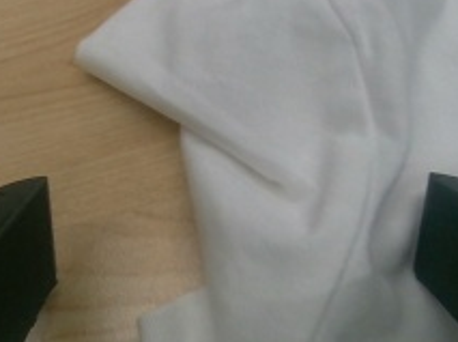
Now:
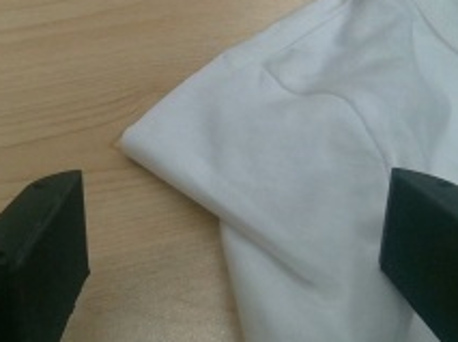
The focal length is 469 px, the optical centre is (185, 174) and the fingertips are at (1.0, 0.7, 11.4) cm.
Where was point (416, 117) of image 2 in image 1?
out of view
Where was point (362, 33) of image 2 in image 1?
out of view
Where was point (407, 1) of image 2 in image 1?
out of view
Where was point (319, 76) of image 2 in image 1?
out of view
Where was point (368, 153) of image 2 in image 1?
[336, 35]
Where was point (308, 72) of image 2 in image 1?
out of view
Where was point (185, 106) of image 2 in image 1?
[144, 13]
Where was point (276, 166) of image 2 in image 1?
[233, 59]
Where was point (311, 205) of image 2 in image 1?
[275, 101]
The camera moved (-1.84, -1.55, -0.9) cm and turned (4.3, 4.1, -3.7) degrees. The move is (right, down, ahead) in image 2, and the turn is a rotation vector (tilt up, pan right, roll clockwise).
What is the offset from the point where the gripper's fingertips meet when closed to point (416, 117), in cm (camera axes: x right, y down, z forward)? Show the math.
Match in image 1: out of view, so can't triangulate
Estimated depth ≈ 13.6 cm
Right of the camera = (x - centre x) * depth / focal length = (416 - 185) * 13.6 / 469 = 6.7 cm
Down from the camera = (y - centre y) * depth / focal length = (117 - 174) * 13.6 / 469 = -1.7 cm
From the fingertips = (right, down, depth) - fingertips = (6.7, -1.7, 13.6) - (1.0, 0.7, 11.4) = (5.7, -2.4, 2.2) cm
Between the fingers? no
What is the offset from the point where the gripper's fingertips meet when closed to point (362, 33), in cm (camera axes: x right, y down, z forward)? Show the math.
Match in image 1: out of view, so can't triangulate
Estimated depth ≈ 15.7 cm
Right of the camera = (x - centre x) * depth / focal length = (362 - 185) * 15.7 / 469 = 5.9 cm
Down from the camera = (y - centre y) * depth / focal length = (33 - 174) * 15.7 / 469 = -4.7 cm
From the fingertips = (right, down, depth) - fingertips = (5.9, -4.7, 15.7) - (1.0, 0.7, 11.4) = (4.9, -5.4, 4.3) cm
Between the fingers? no
